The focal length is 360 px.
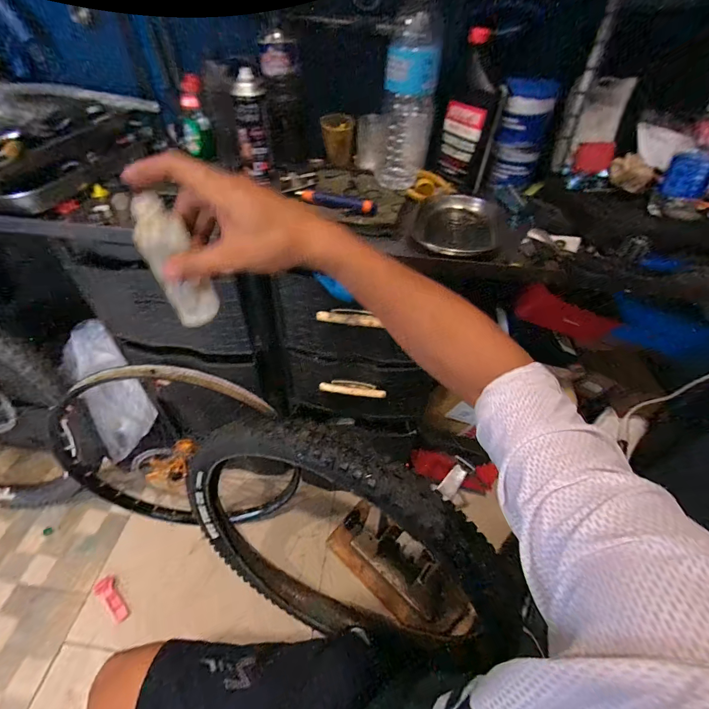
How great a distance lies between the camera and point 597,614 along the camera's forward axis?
6.94 inches

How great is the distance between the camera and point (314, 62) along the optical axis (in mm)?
693

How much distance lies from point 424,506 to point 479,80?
35.51 inches

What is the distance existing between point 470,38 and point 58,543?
5.147ft

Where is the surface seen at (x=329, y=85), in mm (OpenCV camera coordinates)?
(-51, -554, 716)

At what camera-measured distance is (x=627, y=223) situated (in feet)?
2.084

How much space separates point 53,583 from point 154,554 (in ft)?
0.776

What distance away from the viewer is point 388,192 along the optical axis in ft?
2.323

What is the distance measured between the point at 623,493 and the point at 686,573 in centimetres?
5.3

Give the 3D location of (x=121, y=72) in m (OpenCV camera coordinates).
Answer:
(-0.497, -0.603, 0.740)

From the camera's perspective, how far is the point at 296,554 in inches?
42.77

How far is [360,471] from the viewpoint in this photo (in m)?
0.932

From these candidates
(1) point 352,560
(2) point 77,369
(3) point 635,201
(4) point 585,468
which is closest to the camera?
(4) point 585,468

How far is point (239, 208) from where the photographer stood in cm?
27.4

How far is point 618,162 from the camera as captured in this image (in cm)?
64.6

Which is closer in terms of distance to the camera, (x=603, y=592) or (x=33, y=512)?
(x=603, y=592)

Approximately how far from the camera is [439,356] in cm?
35.5

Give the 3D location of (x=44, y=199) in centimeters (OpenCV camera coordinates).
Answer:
(-53.0, -26.6, 60.2)

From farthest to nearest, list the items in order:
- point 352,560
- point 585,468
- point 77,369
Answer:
point 352,560 > point 77,369 > point 585,468

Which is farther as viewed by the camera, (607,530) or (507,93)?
(507,93)

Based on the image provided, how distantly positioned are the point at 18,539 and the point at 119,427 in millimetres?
497

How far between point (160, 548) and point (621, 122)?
5.033ft

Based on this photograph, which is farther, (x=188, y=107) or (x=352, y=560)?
(x=352, y=560)
